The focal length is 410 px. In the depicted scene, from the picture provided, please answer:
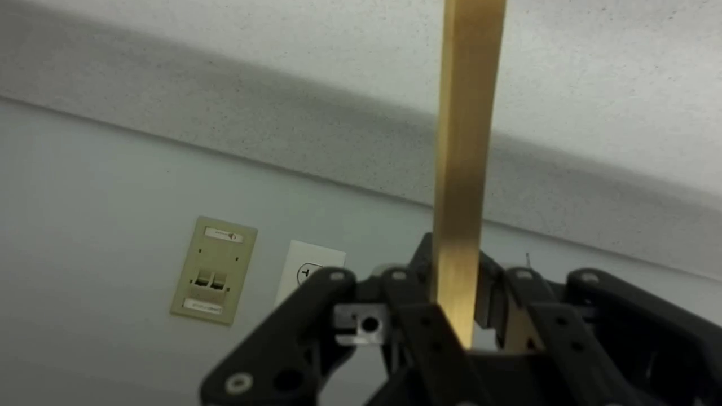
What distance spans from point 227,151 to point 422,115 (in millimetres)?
235

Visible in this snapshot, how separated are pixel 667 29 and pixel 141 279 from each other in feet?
1.734

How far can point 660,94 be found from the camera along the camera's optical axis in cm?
36.1

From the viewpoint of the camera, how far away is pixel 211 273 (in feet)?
1.542

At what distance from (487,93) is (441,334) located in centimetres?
6.8

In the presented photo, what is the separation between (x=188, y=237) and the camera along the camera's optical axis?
47.1cm

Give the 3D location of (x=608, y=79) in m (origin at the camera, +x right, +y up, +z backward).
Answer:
(0.211, 0.107, -0.355)

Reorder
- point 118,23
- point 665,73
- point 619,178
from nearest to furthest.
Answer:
point 665,73
point 118,23
point 619,178

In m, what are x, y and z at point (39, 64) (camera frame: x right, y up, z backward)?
(-0.358, 0.155, -0.460)

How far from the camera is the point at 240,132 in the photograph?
1.592 feet

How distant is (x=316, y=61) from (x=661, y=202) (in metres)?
0.504

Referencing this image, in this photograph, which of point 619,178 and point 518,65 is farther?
point 619,178

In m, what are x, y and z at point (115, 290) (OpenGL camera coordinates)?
(-0.271, -0.095, -0.453)

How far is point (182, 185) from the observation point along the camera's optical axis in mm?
478

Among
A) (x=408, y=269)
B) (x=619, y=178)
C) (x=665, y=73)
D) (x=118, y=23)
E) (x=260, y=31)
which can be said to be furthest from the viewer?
(x=619, y=178)

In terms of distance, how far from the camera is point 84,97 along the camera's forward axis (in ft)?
1.528

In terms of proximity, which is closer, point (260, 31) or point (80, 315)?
point (260, 31)

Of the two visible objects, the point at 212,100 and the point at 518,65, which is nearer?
the point at 518,65

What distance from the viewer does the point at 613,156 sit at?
50.3cm

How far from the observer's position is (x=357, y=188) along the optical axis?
510 millimetres

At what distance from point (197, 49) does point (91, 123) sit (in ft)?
0.495

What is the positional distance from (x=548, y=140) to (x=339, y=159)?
0.829 ft

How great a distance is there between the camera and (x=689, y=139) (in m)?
0.427
